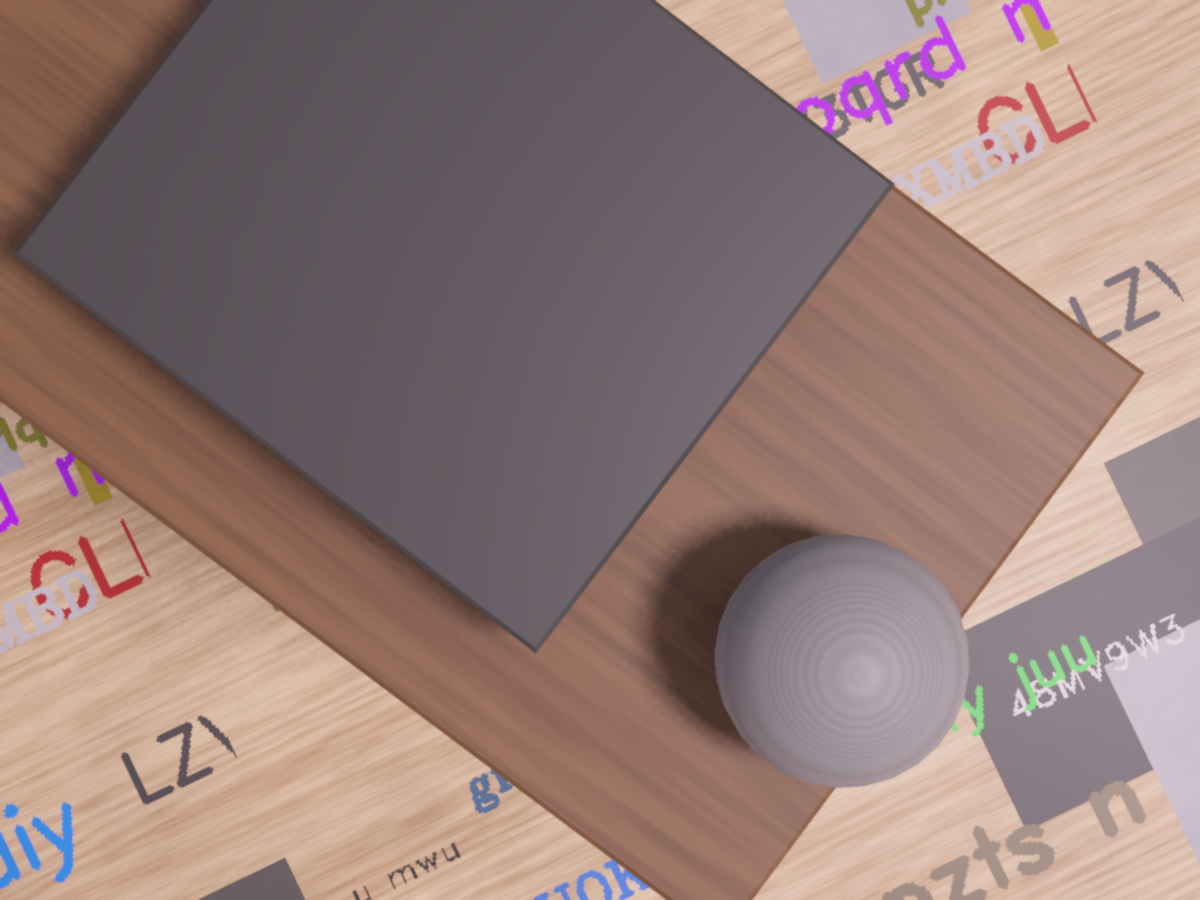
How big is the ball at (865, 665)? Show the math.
Actual size ≈ 3.8 cm
Endpoints: (717, 640), (966, 682)
Size in the image = sqrt((966 - 717)^2 + (682 - 640)^2) = 253 px
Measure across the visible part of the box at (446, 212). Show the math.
Actual size ≈ 10.2 cm
Endpoints: (194, 19), (715, 418)
Size in the image = sqrt((715 - 194)^2 + (418 - 19)^2) = 656 px
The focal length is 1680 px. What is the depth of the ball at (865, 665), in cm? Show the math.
Depth = focal length * actual size / size in the image = 1680 * 3.8 / 253 = 25.2 cm
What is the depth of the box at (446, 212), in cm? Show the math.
Depth = focal length * actual size / size in the image = 1680 * 10.2 / 656 = 26.1 cm
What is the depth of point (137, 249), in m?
0.261
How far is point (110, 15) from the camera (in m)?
0.287
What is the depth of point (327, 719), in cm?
60.4
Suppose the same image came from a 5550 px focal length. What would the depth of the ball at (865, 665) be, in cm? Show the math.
Depth = focal length * actual size / size in the image = 5550 * 3.8 / 253 = 83.4 cm
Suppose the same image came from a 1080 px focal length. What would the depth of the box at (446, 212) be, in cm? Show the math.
Depth = focal length * actual size / size in the image = 1080 * 10.2 / 656 = 16.8 cm
